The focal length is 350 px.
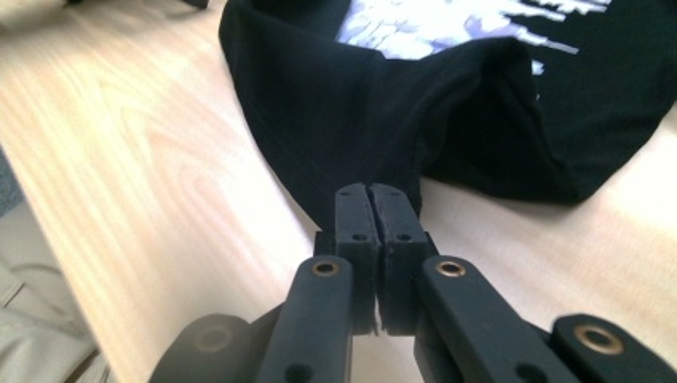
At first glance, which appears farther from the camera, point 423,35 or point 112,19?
point 112,19

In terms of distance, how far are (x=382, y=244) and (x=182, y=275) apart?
0.11m

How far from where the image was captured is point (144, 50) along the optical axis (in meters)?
0.26

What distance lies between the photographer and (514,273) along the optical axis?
0.443 ft

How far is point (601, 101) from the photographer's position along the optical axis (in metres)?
0.18

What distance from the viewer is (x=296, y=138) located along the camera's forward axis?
18.5cm

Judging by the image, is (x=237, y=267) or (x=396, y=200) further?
(x=237, y=267)

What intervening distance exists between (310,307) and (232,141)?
156 millimetres

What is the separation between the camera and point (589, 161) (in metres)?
0.16

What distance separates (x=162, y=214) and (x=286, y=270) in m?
0.07

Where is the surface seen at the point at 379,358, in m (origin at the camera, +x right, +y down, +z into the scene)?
(0.015, 0.059, 0.122)

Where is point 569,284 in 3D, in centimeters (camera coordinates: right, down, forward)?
(8.8, 3.6, 13.0)

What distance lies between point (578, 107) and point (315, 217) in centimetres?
14.8

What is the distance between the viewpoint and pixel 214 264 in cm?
15.2

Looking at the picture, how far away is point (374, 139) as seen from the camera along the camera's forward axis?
0.16m

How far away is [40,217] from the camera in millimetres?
179

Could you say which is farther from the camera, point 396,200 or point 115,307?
point 115,307

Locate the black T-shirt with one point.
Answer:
[446,120]
